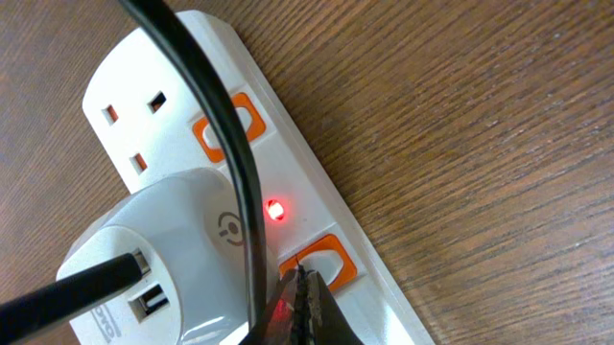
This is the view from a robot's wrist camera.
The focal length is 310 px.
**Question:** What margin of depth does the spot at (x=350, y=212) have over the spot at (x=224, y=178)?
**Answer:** Around 2.7 cm.

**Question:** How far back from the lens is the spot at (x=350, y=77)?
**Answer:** Around 10.8 cm.

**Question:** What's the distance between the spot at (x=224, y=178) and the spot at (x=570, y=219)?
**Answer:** Around 10.1 cm.

